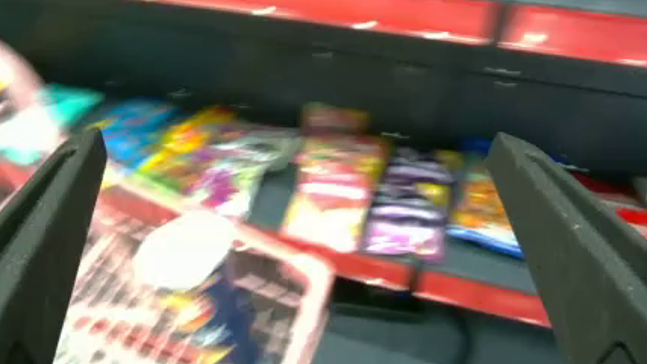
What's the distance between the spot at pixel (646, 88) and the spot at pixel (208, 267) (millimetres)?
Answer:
754 mm.
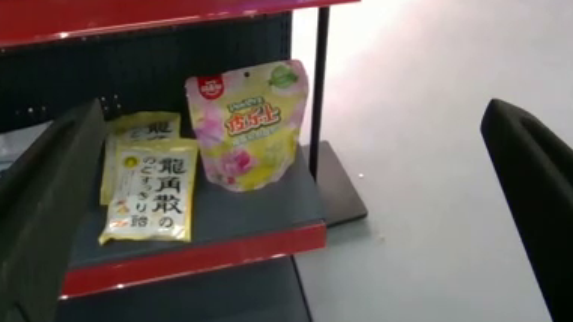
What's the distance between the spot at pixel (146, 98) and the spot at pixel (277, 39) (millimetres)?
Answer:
256 mm.
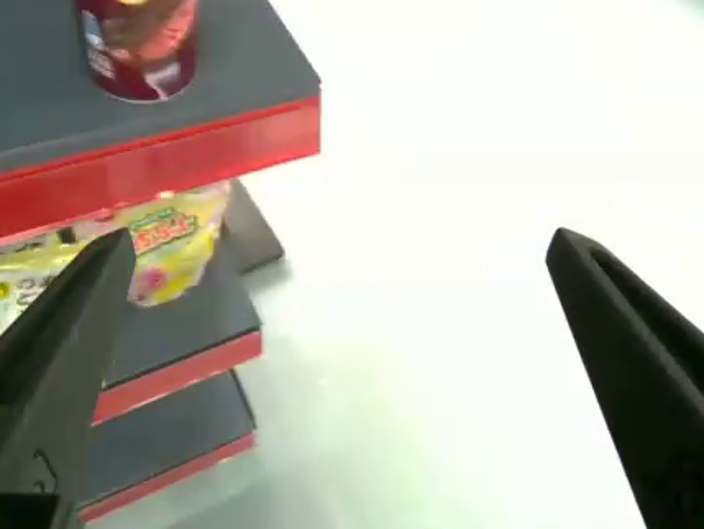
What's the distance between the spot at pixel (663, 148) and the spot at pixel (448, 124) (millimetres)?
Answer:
831 mm.
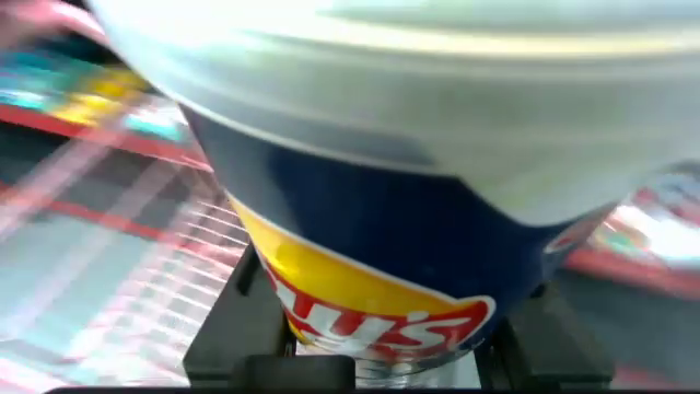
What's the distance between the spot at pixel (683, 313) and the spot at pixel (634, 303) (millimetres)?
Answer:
147 mm.
